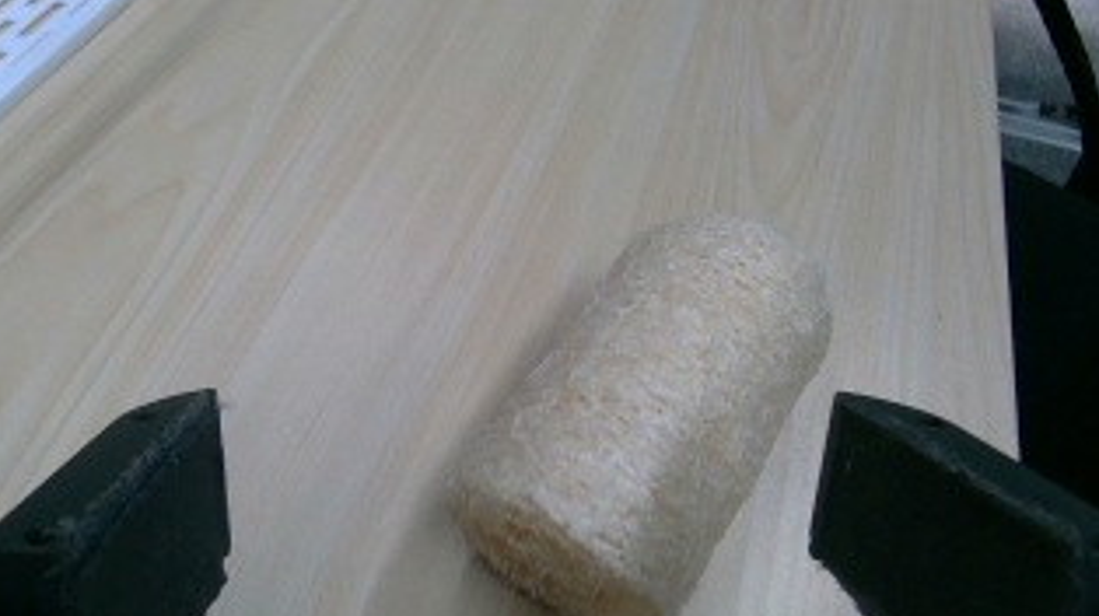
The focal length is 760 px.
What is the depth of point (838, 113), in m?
0.250
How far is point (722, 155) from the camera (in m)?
0.238
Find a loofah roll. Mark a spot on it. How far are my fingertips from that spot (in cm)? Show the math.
Where the fingertips would meet: pixel (520, 435), depth ≈ 11.4 cm
Loofah roll: pixel (649, 421), depth ≈ 13.1 cm
Forward = object depth - fingertip depth = 13.1 - 11.4 = 1.7 cm
Right of the fingertips ≈ 2.4 cm
Down from the fingertips ≈ -0.1 cm
Distance = sqrt(forward^2 + right^2 + down^2) = sqrt(1.7^2 + 2.4^2 + (-0.1)^2) = 2.9 cm
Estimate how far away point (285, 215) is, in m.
0.219
